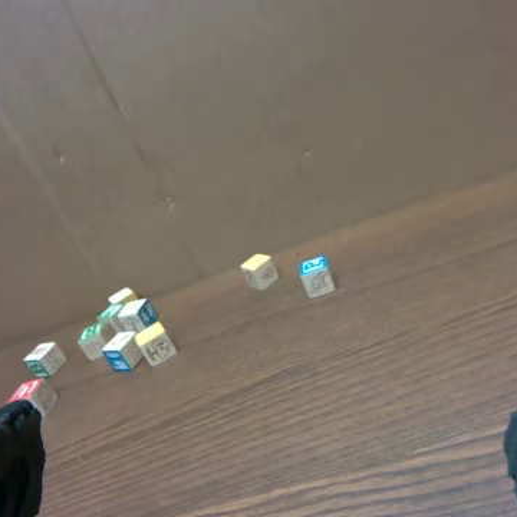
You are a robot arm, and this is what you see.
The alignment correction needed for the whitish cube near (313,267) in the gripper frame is 1.0 in right and 5.7 in down.
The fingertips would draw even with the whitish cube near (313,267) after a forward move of 14.7 in.
